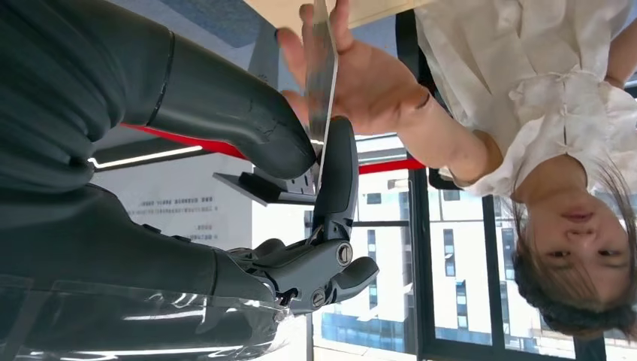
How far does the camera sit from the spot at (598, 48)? around 52.1 centimetres
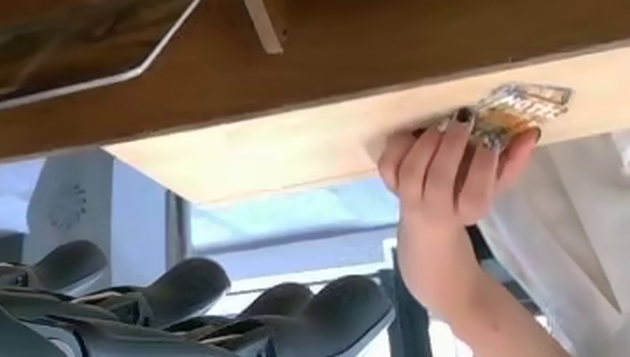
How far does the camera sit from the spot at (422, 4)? around 15.2 centimetres
